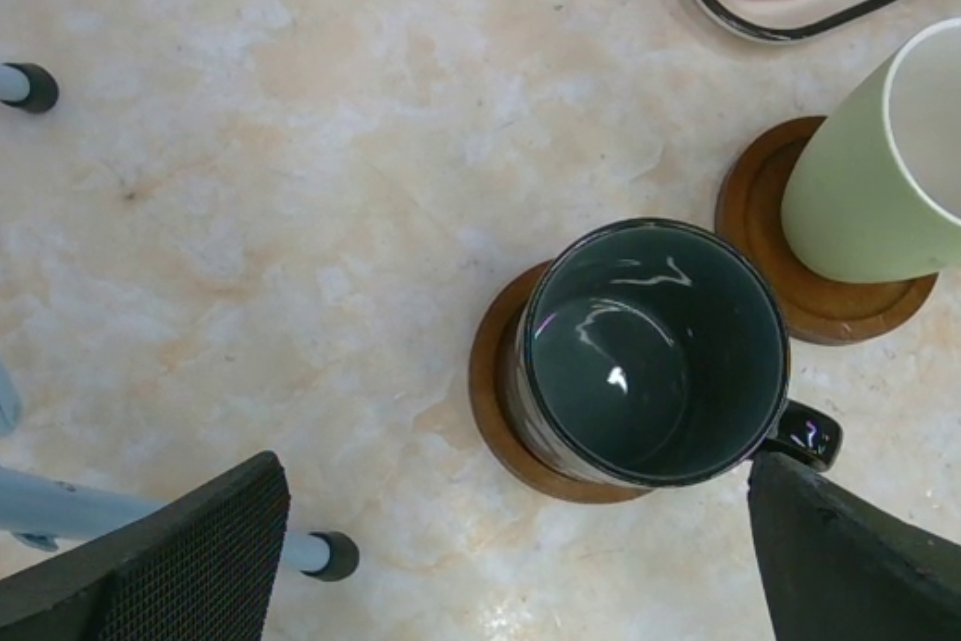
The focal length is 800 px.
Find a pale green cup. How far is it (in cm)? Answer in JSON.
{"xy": [934, 158], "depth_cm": 33.4}
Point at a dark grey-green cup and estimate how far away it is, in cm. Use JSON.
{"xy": [652, 352], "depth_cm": 34.9}
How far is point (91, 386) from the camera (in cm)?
33.0
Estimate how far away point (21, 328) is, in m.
0.330
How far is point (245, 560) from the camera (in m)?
0.125
